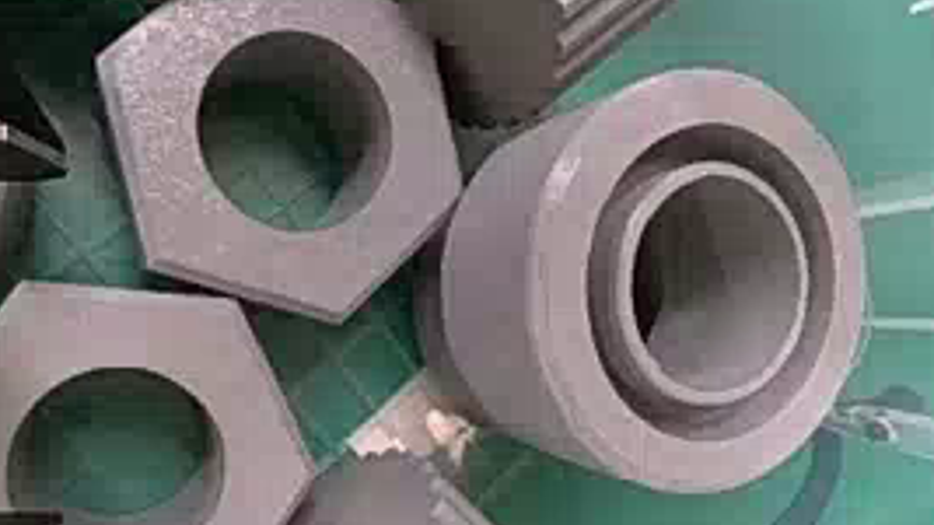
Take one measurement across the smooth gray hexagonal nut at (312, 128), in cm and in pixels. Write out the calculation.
True size ~ 8.3 cm
Edge pixels: (125, 172), (442, 99)
Size in the image = sqrt((442 - 125)**2 + (172 - 99)**2) = 325 px
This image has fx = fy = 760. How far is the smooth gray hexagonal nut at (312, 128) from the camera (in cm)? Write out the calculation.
Depth = focal length * true size / size in the image = 760 * 8.3 / 325 = 19.4 cm
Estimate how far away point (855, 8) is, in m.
0.172
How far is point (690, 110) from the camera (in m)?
0.167
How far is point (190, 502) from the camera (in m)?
0.211
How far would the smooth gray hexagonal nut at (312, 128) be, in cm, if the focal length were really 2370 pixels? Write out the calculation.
Depth = focal length * true size / size in the image = 2370 * 8.3 / 325 = 60.5 cm
